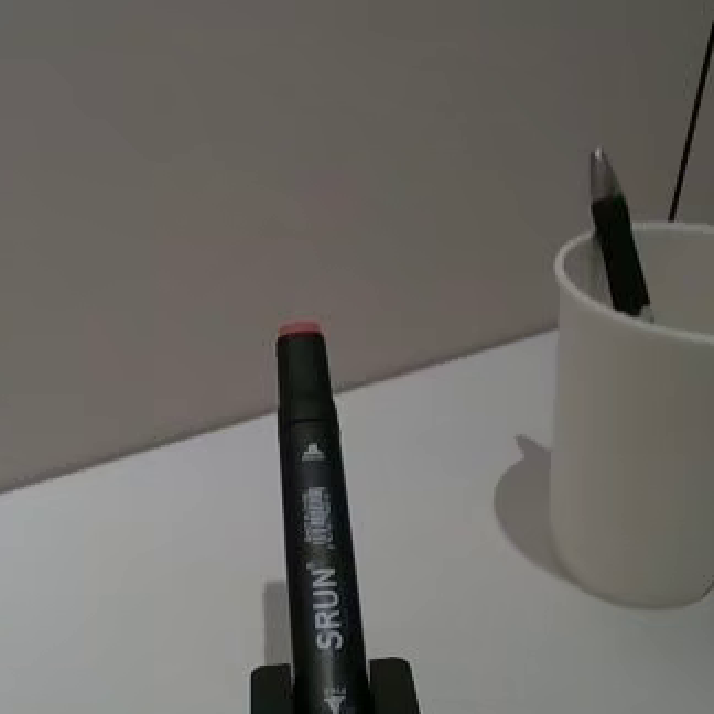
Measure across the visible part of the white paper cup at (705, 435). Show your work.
Actual size ≈ 12.3 cm
Edges: (702, 593), (710, 227)
Size in the image = √((710 - 702)² + (593 - 227)²) = 366 px
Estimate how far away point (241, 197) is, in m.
0.353
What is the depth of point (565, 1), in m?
0.380
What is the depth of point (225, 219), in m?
0.354
